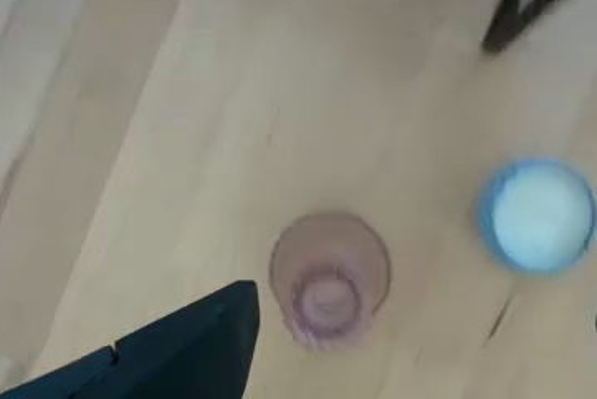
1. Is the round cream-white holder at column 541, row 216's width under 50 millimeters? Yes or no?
No.
